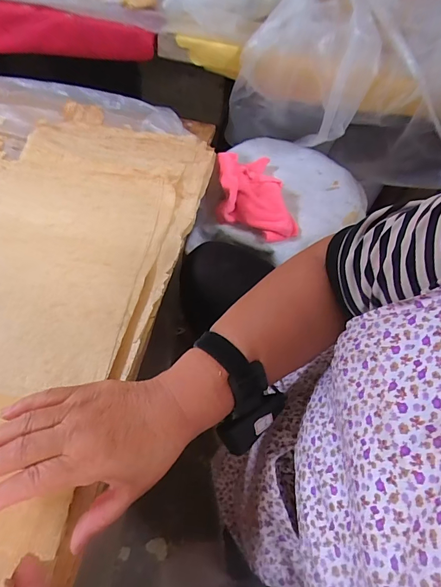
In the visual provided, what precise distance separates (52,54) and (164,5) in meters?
0.252

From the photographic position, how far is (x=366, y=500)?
23.9cm

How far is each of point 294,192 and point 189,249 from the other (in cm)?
23.5

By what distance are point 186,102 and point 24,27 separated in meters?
0.351

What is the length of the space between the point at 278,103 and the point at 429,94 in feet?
0.852

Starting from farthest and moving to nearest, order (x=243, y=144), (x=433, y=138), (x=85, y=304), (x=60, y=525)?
(x=243, y=144) → (x=433, y=138) → (x=85, y=304) → (x=60, y=525)

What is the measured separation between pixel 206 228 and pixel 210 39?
334 mm

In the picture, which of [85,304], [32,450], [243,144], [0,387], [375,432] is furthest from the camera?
[243,144]

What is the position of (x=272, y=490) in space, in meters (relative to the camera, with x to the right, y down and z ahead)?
(0.049, 0.186, 0.353)

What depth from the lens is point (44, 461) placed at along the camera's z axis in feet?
0.892

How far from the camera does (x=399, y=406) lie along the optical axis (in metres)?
0.236

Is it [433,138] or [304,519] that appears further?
[433,138]

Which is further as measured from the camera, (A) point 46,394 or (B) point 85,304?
(B) point 85,304

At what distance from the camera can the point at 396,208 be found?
35.1 cm

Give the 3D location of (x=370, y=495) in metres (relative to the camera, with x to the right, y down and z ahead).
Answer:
(0.095, 0.128, 0.237)

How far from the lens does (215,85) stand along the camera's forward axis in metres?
0.829

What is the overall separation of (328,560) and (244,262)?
0.343 meters

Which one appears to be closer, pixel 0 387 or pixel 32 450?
pixel 32 450

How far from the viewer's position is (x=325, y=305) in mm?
346

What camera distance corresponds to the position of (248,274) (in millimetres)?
499

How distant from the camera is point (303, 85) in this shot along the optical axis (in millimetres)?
666

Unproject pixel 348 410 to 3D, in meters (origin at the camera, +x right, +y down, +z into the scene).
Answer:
(0.095, 0.086, 0.277)

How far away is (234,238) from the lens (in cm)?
67.3
